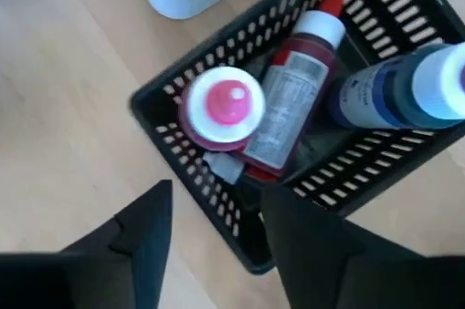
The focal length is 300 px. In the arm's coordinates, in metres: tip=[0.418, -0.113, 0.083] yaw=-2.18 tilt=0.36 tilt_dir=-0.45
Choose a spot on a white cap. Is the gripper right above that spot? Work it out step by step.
White cap: at (448, 85)
Going straight down, the gripper lands at: (217, 173)
Error right in the picture ≈ 0.083 m
Error up in the picture ≈ 0.040 m
Picture right, in the arm's axes = (cos(yaw), sin(yaw)) = (cos(-2.18), sin(-2.18)) = (-0.572, -0.820)
Picture up, in the arm's axes = (-sin(yaw), cos(yaw)) = (0.820, -0.572)
Move = error right · picture right + error up · picture up = 0.083 · (-0.572, -0.820) + 0.040 · (0.820, -0.572) = (-0.015, -0.091) m
New position = tip + move = (0.418, -0.113) + (-0.015, -0.091) = (0.403, -0.204) m
Distance to move = √((-0.015)² + (-0.091)²) = 0.092 m
Lined up (within 0.02 m)? 0.092 ≥ 0.02, so no
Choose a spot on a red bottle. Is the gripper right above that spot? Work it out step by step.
Red bottle: at (301, 68)
Going straight down, the gripper lands at: (217, 173)
Error right in the picture ≈ 0.045 m
Error up in the picture ≈ 0.058 m
Picture right, in the arm's axes = (cos(yaw), sin(yaw)) = (cos(-2.18), sin(-2.18)) = (-0.572, -0.820)
Picture up, in the arm's axes = (-sin(yaw), cos(yaw)) = (0.820, -0.572)
Move = error right · picture right + error up · picture up = 0.045 · (-0.572, -0.820) + 0.058 · (0.820, -0.572) = (0.022, -0.070) m
New position = tip + move = (0.418, -0.113) + (0.022, -0.070) = (0.440, -0.183) m
Distance to move = √(0.022² + (-0.070)²) = 0.073 m
Lined up (within 0.02 m)? 0.073 ≥ 0.02, so no
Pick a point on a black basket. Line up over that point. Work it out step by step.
Black basket: at (399, 16)
Going straight down, the gripper lands at: (217, 173)
Error right in the picture ≈ 0.096 m
Error up in the picture ≈ 0.085 m
Picture right, in the arm's axes = (cos(yaw), sin(yaw)) = (cos(-2.18), sin(-2.18)) = (-0.572, -0.820)
Picture up, in the arm's axes = (-sin(yaw), cos(yaw)) = (0.820, -0.572)
Move = error right · picture right + error up · picture up = 0.096 · (-0.572, -0.820) + 0.085 · (0.820, -0.572) = (0.015, -0.127) m
New position = tip + move = (0.418, -0.113) + (0.015, -0.127) = (0.433, -0.240) m
Distance to move = √(0.015² + (-0.127)²) = 0.128 m
Lined up to begin with (within 0.02 m)? 0.128 ≥ 0.02, so no
